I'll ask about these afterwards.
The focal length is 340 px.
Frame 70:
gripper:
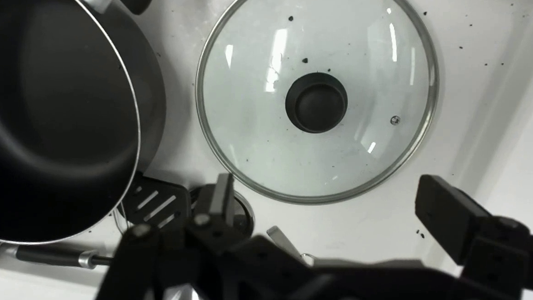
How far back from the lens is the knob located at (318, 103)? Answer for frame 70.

306 millimetres

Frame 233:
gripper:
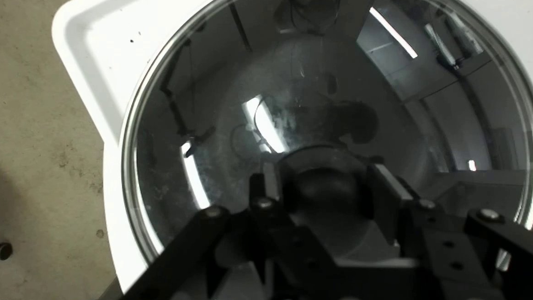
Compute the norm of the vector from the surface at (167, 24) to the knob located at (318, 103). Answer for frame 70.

175 millimetres

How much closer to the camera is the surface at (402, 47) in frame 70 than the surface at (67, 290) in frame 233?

1146 millimetres

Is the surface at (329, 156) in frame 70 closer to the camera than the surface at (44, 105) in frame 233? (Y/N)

Y

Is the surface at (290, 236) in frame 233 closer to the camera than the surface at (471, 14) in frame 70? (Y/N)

Y

